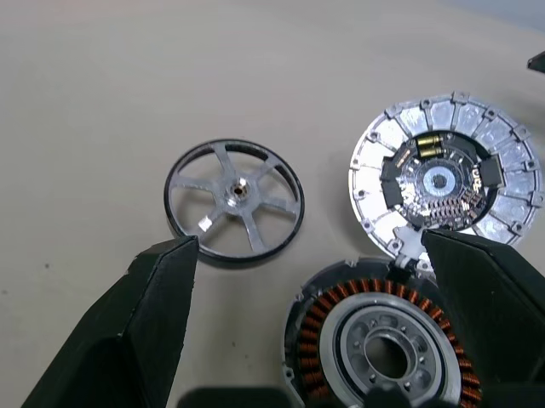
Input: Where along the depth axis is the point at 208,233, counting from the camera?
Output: 18.9 centimetres
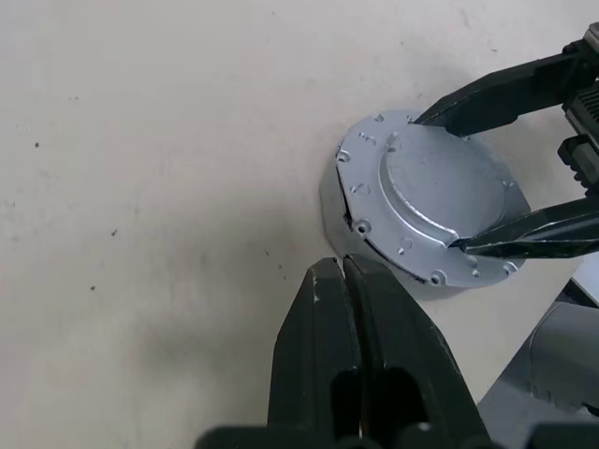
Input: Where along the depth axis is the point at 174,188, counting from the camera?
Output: 15.4 centimetres
